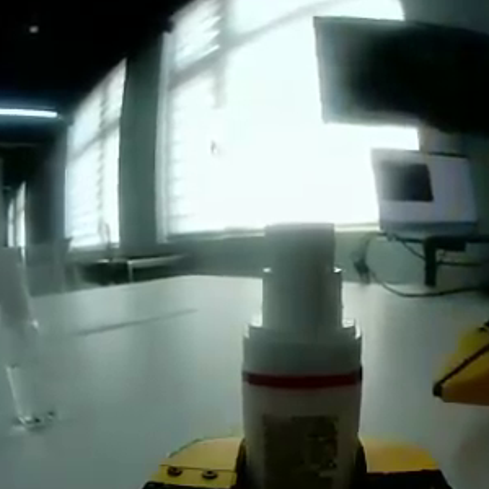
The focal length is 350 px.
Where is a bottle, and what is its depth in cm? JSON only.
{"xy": [302, 351], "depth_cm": 7.3}
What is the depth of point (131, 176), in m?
2.490
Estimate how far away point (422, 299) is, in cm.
59.7
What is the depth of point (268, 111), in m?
1.613
